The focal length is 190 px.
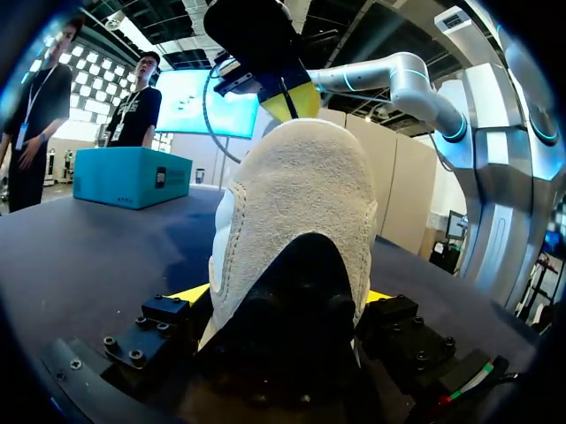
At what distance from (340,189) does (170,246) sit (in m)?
0.219

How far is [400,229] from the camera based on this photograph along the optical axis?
7.504 ft

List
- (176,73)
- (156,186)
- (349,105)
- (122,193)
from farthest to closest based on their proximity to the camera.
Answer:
1. (349,105)
2. (176,73)
3. (156,186)
4. (122,193)

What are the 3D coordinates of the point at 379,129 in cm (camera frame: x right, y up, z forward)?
(129.0, 114.2, 202.4)

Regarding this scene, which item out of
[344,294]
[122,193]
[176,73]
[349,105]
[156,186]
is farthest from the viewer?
[349,105]

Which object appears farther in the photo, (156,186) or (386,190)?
(386,190)

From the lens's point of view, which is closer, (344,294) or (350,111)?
(344,294)

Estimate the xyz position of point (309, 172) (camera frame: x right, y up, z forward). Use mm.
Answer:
(12, 18, 76)

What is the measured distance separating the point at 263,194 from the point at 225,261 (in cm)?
3.3

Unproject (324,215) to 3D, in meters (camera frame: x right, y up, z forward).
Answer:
(0.017, 0.000, 0.074)

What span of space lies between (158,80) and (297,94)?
1906 millimetres

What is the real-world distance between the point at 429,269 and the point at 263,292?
13.97 inches

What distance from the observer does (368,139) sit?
2.053 m

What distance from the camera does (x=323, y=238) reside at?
7.0 cm

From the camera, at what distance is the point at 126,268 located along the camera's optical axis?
0.130m

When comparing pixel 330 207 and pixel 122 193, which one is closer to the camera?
pixel 330 207

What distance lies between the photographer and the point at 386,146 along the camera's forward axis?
2.062m

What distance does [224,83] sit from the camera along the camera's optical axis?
0.148 metres

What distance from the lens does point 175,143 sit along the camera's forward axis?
2121 millimetres

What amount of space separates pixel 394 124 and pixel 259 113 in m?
3.803

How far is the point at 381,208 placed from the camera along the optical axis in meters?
2.232

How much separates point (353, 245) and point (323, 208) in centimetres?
2.1

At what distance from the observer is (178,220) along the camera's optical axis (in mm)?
327
